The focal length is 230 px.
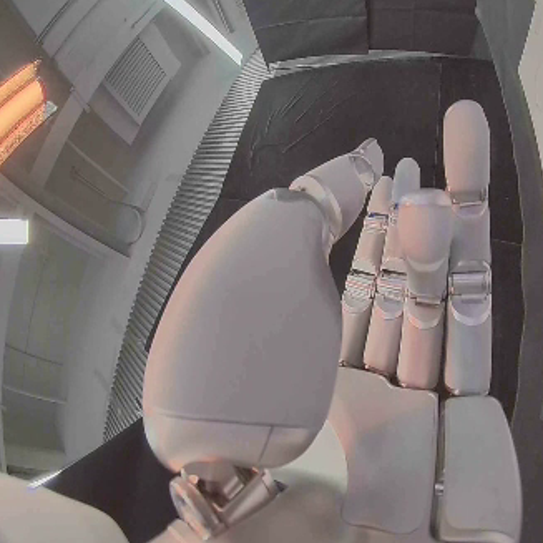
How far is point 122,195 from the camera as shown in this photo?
156.4 centimetres

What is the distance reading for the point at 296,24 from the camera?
94.4cm

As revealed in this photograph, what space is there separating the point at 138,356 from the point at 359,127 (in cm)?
160.7

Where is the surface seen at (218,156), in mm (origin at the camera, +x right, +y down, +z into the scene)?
(-345, -554, 1320)

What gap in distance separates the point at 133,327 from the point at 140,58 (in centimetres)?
166.5

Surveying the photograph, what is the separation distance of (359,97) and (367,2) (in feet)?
1.357

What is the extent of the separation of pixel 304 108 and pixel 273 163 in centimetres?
30.1

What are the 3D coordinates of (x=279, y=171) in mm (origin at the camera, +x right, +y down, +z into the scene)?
(31, -367, 1001)

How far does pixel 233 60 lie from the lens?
1683 mm

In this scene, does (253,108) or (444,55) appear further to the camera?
(253,108)

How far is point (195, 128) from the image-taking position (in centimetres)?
161.9

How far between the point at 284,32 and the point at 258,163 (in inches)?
26.99

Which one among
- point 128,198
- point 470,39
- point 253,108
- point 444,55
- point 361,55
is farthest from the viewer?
point 128,198

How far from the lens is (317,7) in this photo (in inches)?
31.94

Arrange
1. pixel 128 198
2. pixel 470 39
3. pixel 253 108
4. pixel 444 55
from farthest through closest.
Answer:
pixel 128 198 → pixel 253 108 → pixel 444 55 → pixel 470 39

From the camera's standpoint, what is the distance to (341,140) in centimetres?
87.1

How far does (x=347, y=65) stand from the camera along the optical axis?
97.5cm

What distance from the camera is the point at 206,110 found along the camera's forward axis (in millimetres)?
1643

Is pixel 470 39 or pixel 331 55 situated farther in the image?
pixel 331 55

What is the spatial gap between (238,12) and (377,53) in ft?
7.078

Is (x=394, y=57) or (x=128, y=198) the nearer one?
(x=394, y=57)

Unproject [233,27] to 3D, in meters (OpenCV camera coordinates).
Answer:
(-0.584, -2.268, 2.055)

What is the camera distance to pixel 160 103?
1584mm
